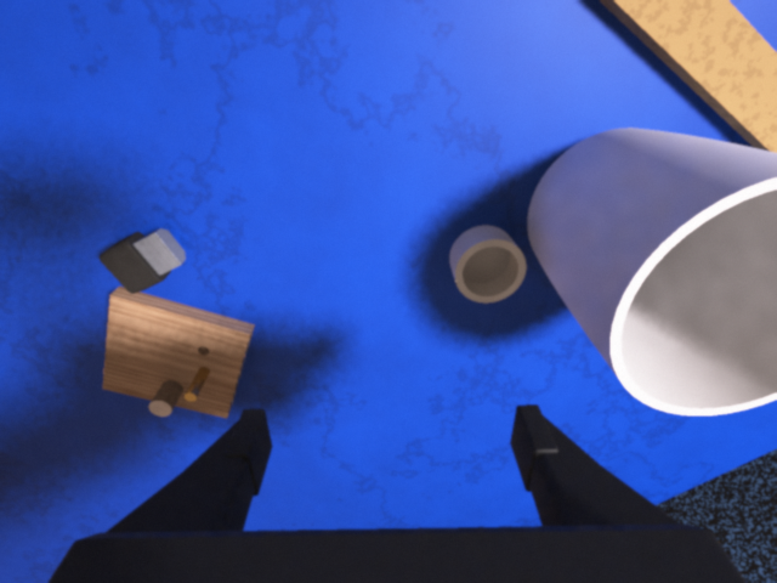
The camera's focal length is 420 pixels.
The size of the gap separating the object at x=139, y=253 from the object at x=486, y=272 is 139 millimeters.
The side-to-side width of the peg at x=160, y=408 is 13 millimeters.
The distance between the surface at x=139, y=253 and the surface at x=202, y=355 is 68 millimeters.
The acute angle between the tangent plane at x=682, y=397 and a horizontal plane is 90°.
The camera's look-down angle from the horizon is 60°.
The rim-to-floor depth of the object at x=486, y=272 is 15 millimeters.
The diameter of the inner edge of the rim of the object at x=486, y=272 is 28 millimeters.
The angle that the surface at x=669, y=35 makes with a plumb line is 90°.
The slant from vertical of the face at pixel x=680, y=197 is 0°.
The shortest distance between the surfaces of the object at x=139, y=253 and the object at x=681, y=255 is 178 millimeters.
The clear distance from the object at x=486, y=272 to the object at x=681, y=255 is 7 millimeters.
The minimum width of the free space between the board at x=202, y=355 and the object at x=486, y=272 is 119 millimeters.
